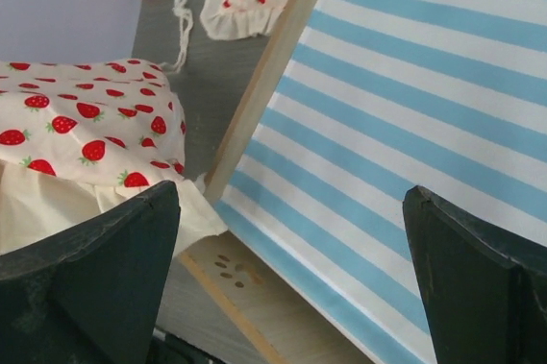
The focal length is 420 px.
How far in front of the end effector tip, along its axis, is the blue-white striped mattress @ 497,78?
17.2 centimeters.
